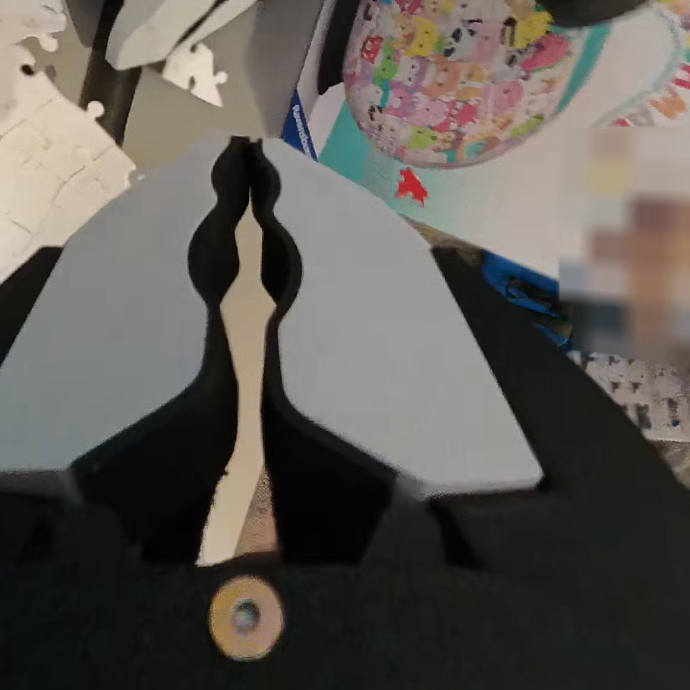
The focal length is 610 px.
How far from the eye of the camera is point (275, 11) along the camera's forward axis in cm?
25.8

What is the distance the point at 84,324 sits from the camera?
78 millimetres

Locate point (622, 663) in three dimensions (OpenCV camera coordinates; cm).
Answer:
(2.0, 2.3, 5.9)

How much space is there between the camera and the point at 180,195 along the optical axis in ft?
0.326

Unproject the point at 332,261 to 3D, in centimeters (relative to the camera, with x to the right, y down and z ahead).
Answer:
(-0.3, -1.3, 9.3)

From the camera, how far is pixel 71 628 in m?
0.052

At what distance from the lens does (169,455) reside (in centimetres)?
7.0

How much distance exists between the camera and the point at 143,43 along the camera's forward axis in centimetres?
18.4

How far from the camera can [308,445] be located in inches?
2.88

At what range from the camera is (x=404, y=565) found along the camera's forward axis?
0.064 m

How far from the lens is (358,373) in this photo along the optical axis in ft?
0.259

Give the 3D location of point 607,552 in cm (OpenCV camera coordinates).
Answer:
(2.3, 1.8, 6.9)
